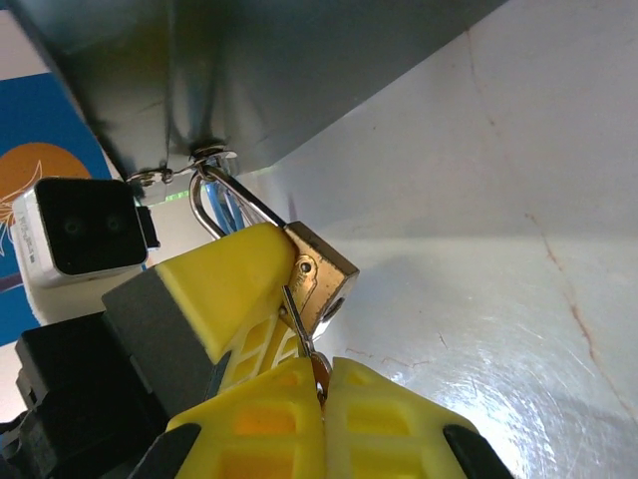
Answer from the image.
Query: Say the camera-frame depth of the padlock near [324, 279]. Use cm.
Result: 11.5 centimeters
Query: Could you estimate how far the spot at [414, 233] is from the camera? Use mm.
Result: 139 millimeters
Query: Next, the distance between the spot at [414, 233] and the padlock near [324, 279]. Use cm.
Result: 4.3 centimeters
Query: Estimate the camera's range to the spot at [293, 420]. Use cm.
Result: 6.8 centimeters
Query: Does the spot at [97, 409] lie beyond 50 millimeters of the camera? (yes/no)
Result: yes
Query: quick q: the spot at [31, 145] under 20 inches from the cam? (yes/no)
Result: no
